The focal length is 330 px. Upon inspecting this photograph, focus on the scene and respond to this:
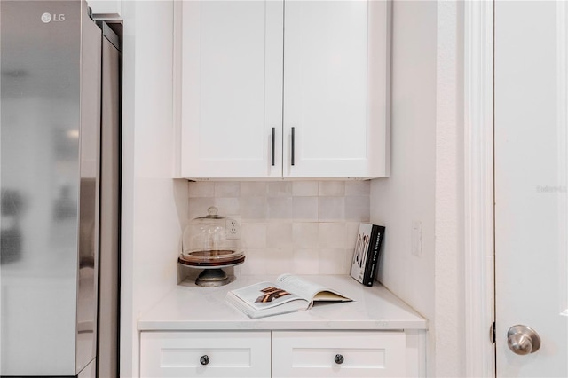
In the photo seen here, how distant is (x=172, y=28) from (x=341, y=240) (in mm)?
1238

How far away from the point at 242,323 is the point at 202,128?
792mm

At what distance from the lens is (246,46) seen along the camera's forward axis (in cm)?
138

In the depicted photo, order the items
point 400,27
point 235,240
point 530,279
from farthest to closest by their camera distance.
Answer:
point 235,240 → point 400,27 → point 530,279

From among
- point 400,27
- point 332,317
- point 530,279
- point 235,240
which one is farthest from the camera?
point 235,240

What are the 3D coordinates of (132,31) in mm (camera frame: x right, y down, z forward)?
(-470, -490, 1022)

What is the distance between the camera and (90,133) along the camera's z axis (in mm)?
897

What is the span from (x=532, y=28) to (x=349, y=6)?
2.34 ft

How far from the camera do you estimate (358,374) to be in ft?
3.47

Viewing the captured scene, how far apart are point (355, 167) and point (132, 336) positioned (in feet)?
3.31

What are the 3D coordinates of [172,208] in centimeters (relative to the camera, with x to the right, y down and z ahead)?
(-48, 9, 141)

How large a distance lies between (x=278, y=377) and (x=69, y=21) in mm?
1186

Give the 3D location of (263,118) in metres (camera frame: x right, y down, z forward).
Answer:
(-0.09, -0.30, 1.38)

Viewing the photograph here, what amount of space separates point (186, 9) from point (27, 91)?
778 mm

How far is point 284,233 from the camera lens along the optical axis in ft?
5.52

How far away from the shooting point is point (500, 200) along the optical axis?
3.08 ft

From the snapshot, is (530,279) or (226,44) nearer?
(530,279)

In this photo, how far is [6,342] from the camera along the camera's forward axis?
2.76ft

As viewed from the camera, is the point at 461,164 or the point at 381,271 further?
the point at 381,271

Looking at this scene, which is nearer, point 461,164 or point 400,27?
point 461,164

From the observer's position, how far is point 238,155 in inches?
54.7

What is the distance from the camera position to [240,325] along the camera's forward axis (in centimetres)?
104

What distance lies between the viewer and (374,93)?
137cm
